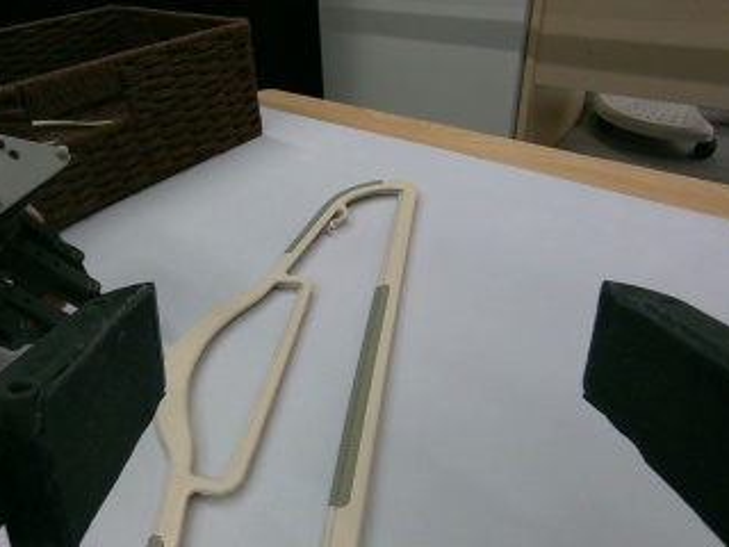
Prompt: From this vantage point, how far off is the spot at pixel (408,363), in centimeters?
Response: That's 28 cm.

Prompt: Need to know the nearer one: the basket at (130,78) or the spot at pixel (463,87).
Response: That would be the basket at (130,78).

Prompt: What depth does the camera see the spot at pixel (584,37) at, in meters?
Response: The camera is 1.32 m from the spot at pixel (584,37).

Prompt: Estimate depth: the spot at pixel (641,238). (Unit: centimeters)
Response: It's about 36 cm away.

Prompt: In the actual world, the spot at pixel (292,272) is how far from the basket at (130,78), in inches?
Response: It comes to 9 in.

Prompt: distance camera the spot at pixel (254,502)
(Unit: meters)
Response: 0.22 m from the camera.

